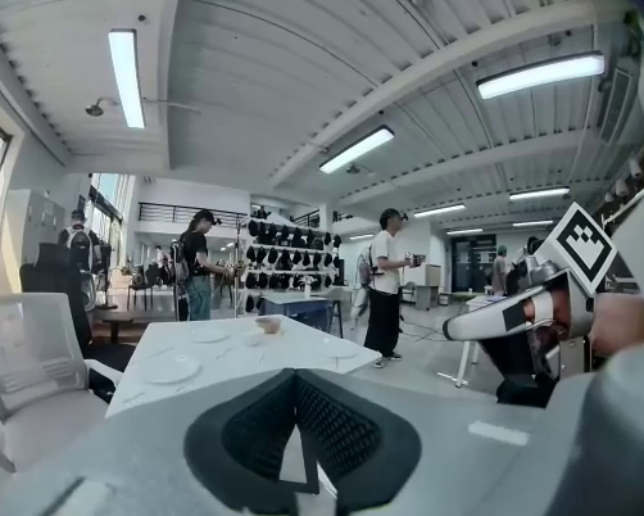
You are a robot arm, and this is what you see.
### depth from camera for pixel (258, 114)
2.03 m.

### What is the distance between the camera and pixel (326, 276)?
3.84 m.

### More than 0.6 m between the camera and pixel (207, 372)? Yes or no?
No.

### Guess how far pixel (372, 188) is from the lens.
4.19 m.

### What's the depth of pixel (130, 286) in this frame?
2.28 m.

